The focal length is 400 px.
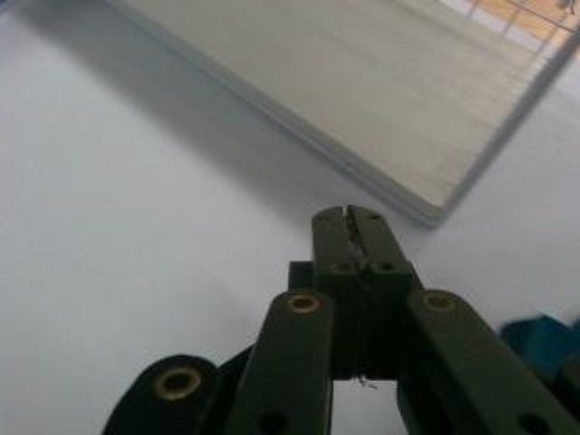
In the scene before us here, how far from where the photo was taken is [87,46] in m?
0.241

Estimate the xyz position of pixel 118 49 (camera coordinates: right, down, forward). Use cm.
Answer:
(-10.2, -10.1, 24.1)

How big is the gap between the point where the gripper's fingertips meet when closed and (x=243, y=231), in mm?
81

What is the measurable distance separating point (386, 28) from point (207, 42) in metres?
0.113

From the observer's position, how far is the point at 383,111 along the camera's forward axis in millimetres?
210

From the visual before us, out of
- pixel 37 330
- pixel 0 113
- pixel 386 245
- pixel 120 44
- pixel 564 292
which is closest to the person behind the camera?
pixel 386 245

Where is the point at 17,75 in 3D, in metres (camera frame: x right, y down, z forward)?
(-0.151, -0.079, 0.225)

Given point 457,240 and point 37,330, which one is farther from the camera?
point 457,240

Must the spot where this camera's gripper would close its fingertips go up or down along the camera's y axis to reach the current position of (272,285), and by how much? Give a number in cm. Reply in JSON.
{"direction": "down", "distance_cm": 2.3}

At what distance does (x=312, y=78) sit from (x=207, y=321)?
141 mm

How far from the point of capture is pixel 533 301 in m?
0.175

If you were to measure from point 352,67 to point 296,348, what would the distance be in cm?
20.0

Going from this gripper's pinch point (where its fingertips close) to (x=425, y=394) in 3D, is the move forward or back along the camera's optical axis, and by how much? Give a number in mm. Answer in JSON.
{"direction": "back", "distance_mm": 45}

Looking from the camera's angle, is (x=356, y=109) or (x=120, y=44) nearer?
(x=356, y=109)

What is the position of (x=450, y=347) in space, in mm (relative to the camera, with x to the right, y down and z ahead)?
(25, 20, 59)

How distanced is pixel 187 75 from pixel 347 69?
93mm

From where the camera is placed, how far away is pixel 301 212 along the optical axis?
19.1 centimetres

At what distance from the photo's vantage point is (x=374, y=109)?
210 millimetres

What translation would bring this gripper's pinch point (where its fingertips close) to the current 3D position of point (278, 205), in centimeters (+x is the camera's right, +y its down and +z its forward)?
(-2.0, -1.2, 8.1)

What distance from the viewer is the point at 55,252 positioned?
0.174 meters

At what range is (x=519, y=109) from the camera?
222mm

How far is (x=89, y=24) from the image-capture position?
251 millimetres

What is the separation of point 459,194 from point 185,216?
130 mm

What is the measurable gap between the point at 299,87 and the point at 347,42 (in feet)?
0.169

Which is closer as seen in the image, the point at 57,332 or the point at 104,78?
the point at 57,332

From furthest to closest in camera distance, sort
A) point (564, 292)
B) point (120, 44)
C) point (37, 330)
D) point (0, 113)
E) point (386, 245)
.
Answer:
1. point (120, 44)
2. point (0, 113)
3. point (564, 292)
4. point (37, 330)
5. point (386, 245)

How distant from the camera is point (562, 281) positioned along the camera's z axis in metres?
0.181
